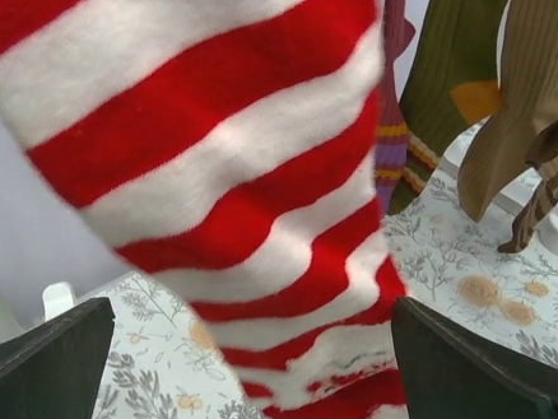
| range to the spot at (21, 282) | 0.50 meters |
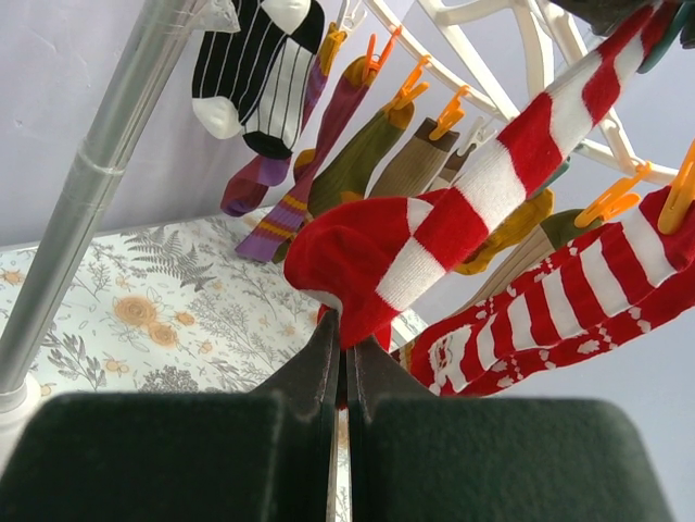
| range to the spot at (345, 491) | 0.11 meters |
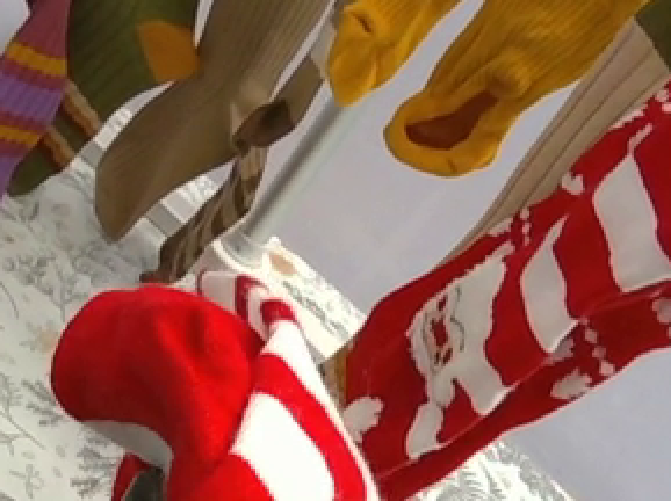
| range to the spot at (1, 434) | 0.46 meters |
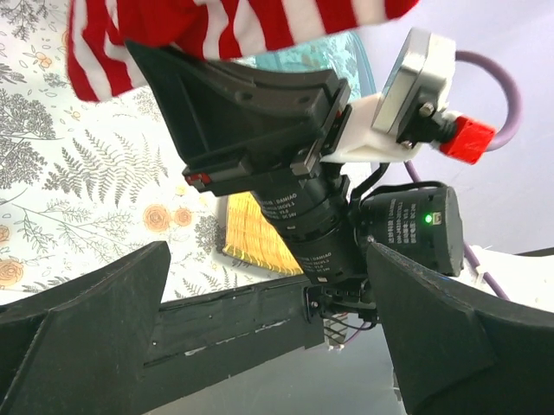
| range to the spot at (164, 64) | 0.19 meters |
